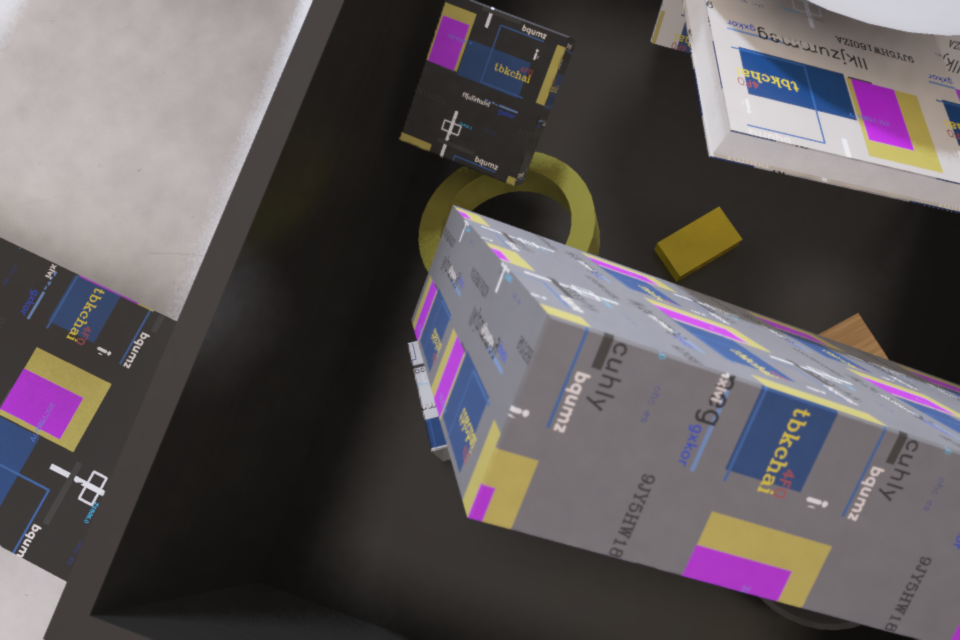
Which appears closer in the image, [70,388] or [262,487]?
[262,487]

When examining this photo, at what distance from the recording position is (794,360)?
29.9cm

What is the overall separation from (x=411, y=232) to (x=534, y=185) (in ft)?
0.34

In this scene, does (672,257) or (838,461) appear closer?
(838,461)

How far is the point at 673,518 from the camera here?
22.9 centimetres

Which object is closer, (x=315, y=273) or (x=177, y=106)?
(x=315, y=273)

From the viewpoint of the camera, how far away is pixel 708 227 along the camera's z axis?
0.57 metres

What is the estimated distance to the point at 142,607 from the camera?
37.1 centimetres

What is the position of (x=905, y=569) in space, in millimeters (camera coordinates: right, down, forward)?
(119, 70, 245)

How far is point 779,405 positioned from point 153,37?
56.4 cm

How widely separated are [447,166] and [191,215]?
7.04 inches

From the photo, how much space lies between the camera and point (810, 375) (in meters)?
0.28

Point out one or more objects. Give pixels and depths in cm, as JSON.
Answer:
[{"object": "box", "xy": [487, 89], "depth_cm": 48.0}]

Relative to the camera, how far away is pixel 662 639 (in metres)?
0.52

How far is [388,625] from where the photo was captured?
0.53m

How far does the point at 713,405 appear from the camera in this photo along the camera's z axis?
22.3cm

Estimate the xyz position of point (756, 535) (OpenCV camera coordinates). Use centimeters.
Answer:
(7.4, 5.8, 23.5)

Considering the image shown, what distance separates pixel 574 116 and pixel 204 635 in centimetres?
40.3
